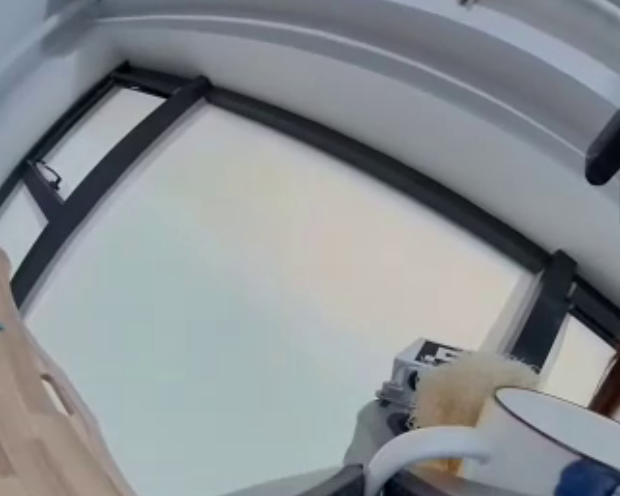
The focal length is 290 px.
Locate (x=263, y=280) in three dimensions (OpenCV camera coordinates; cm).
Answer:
(-14.6, 10.0, 92.9)

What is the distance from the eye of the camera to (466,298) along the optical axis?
2.559ft

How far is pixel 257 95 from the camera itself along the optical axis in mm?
1282

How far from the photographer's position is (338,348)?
0.78m

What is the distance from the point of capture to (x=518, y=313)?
703mm

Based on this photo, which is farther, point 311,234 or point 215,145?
point 215,145

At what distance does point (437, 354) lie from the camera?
0.24m

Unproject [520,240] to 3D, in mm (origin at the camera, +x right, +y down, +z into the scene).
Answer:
(660, -56, 799)

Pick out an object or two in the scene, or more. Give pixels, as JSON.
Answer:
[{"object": "white cup", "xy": [586, 448]}]

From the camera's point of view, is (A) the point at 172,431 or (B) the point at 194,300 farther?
(B) the point at 194,300

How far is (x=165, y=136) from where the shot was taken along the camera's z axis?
4.524ft

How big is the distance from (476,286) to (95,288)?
4.457 feet

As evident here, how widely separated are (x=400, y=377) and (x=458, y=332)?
0.64 m

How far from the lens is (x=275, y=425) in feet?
2.29

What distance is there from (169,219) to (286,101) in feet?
2.10

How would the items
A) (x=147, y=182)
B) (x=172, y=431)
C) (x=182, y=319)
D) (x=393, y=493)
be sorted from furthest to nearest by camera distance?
(x=147, y=182) → (x=182, y=319) → (x=172, y=431) → (x=393, y=493)

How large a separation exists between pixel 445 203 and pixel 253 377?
0.80 meters

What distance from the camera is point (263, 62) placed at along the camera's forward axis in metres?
1.09
